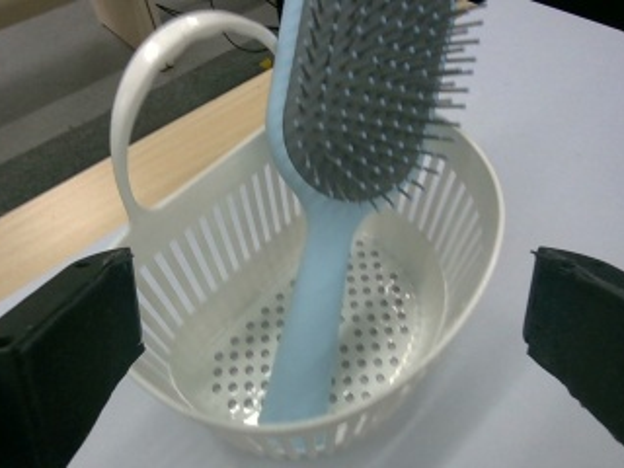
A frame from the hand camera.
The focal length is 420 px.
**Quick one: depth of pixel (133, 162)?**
About 36.2 centimetres

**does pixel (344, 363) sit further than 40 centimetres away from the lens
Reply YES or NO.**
NO

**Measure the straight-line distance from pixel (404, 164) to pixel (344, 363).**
About 11.1 centimetres

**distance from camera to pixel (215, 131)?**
About 38.3 centimetres

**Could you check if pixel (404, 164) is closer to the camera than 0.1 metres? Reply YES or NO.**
NO

